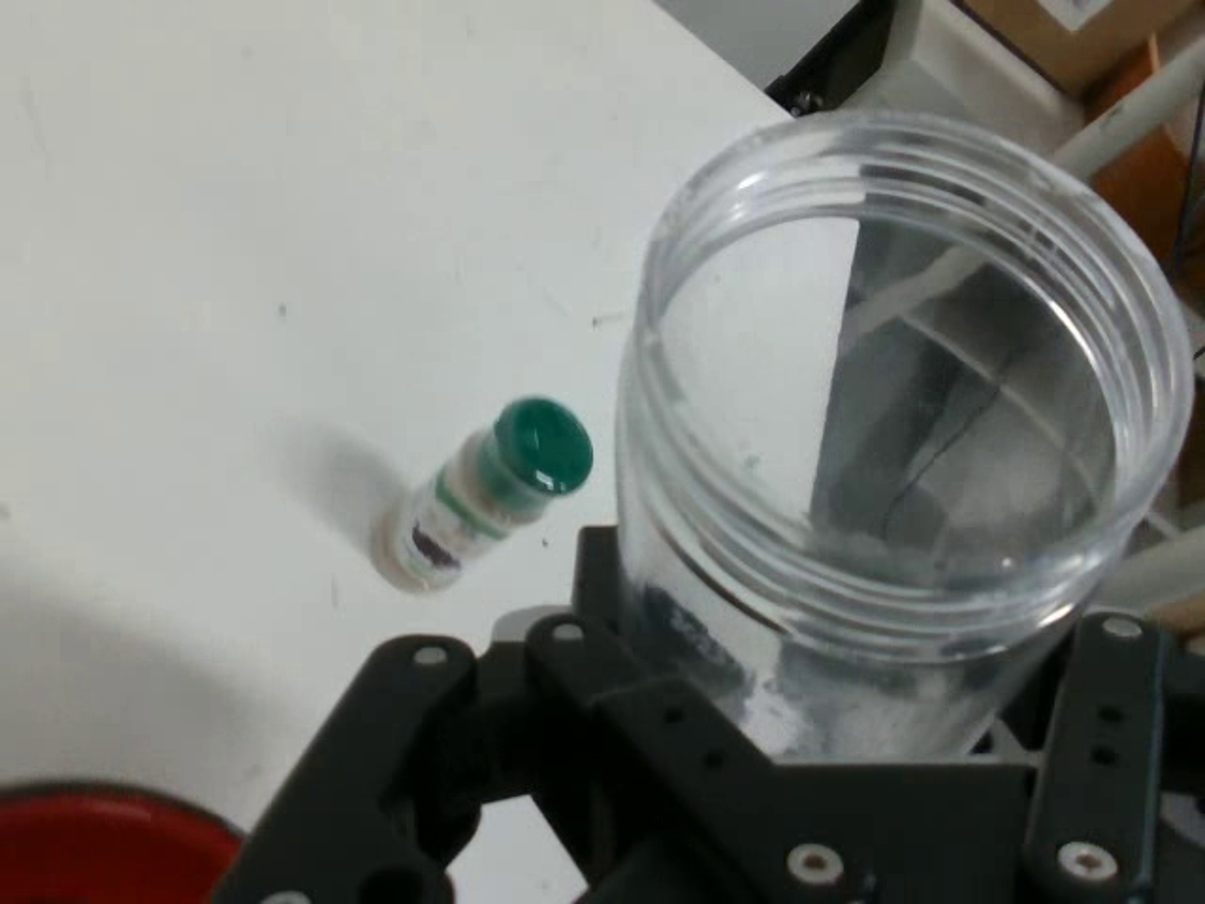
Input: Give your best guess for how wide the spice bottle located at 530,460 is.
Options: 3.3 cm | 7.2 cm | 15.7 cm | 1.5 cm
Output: 3.3 cm
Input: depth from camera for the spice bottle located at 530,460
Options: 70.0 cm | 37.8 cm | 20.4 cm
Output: 37.8 cm
